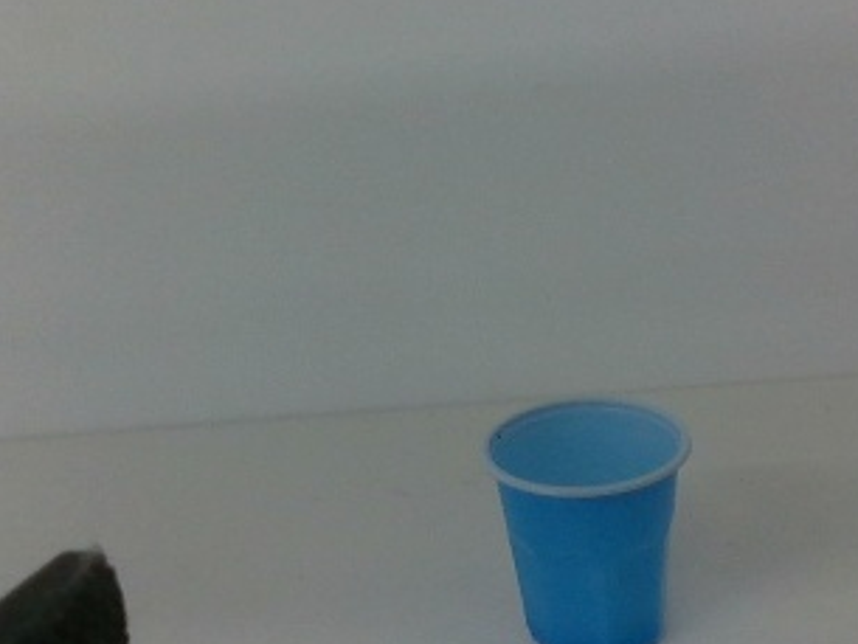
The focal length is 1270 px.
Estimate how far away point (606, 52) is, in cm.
59.2
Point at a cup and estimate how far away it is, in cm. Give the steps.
Location: (589, 532)
Endpoints: (507, 532), (670, 532)
Apparent size = 670 - 507 = 163 px
True size ≈ 5.4 cm
Depth = focal length * true size / apparent size = 1270 * 5.4 / 163 = 42.1 cm
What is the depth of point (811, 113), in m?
0.600
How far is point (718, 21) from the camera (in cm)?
58.7
